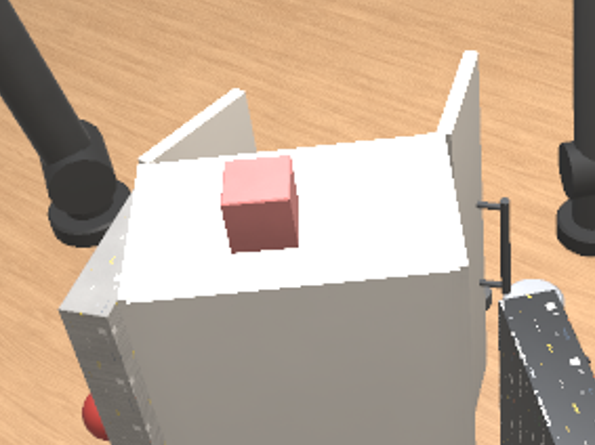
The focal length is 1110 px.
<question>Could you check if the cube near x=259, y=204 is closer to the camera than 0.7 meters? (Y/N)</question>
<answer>N</answer>
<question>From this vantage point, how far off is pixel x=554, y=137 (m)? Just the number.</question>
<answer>1.74</answer>
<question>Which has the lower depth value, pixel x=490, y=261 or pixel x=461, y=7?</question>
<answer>pixel x=490, y=261</answer>
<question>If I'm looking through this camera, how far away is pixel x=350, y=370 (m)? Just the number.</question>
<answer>0.97</answer>
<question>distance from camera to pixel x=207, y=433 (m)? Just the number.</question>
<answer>1.02</answer>
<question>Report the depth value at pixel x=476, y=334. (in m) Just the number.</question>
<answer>1.30</answer>
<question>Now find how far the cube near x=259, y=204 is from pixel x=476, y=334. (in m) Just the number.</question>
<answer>0.50</answer>
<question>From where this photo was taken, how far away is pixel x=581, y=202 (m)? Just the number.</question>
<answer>1.50</answer>
